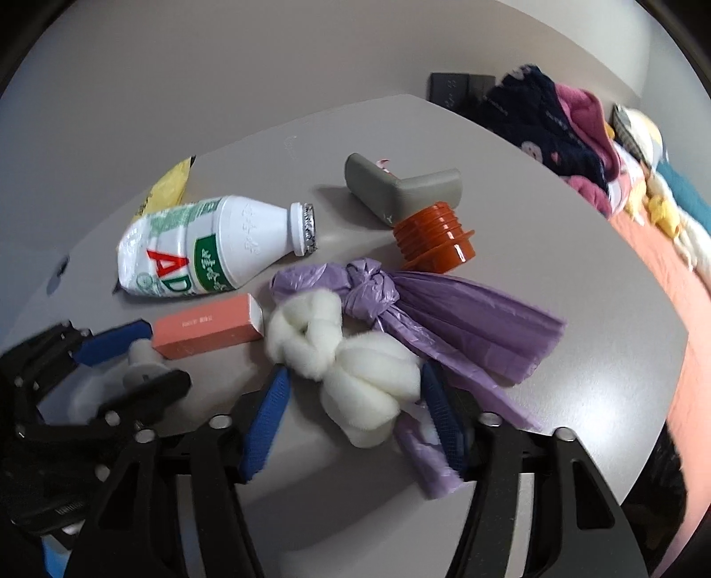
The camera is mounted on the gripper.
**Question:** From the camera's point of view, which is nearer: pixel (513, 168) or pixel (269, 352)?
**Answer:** pixel (269, 352)

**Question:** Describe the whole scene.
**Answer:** A grey table holds a small assortment of items, including a white bottle lying on its side, a pinkish-red block, a knotted purple strip of fabric, an orange plastic piece and a grey angled piece. Black gripper parts with blue pads reach in from the bottom and left. A pile of colourful fabrics sits beyond the table on the right.

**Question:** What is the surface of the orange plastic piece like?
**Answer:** It has raised ridges running around it, like screw threads.

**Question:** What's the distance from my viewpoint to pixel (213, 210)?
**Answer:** 5.4 inches

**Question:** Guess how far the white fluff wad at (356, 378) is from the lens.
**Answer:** 4.1 inches

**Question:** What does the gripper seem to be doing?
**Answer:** It seems to be picking up or placing a soft white bundle among the items on the table.

